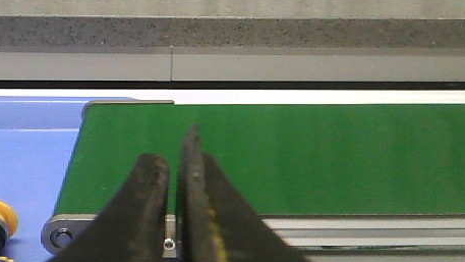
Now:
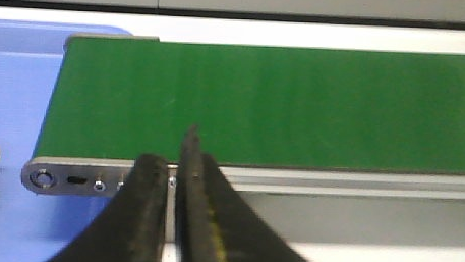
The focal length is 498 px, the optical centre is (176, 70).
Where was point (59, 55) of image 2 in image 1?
[76, 127]
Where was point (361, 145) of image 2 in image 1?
[388, 192]
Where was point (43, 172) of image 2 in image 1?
[63, 231]
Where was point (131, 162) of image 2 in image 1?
hidden
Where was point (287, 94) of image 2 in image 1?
[307, 147]
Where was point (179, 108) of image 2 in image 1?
hidden
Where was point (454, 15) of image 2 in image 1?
out of view
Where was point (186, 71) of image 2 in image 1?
[204, 131]
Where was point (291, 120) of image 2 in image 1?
[313, 171]
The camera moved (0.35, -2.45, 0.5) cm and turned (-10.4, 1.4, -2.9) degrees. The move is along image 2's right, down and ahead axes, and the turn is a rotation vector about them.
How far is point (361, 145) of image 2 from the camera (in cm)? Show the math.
Match in image 1: (388, 192)
Lens distortion: small
Corrected for the turn = (388, 192) rotated by (10.4, -1.4, 2.9) degrees = (364, 108)
Parallax in y = 108 - 145 = -37 px
Pixels from centre = 108 - 70 = 38 px
Depth = (focal length · move down - pixels from centre · move ahead) / parallax = (498 · (-2.45) - 38 · 0.5) / (-37) = (-1220.1 - 19) / (-37) = -1239.1 / (-37) = 33.5 cm
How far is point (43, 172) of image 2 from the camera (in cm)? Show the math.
Match in image 1: (63, 231)
Lens distortion: small
Corrected for the turn = (63, 231) rotated by (10.4, -1.4, 2.9) degrees = (49, 130)
Parallax in y = 130 - 172 = -42 px
Pixels from centre = 130 - 70 = 60 px
Depth = (focal length · move down - pixels from centre · move ahead) / parallax = (498 · (-2.45) - 60 · 0.5) / (-42) = (-1220.1 - 30) / (-42) = -1250.1 / (-42) = 29.8 cm
